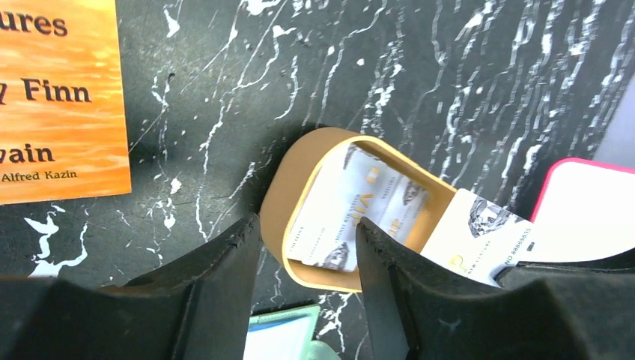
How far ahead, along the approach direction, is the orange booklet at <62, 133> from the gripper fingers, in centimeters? ~1.6 centimeters
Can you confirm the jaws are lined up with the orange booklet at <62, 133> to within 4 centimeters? no
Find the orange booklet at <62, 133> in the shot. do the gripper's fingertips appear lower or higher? lower
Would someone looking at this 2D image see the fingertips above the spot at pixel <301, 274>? yes
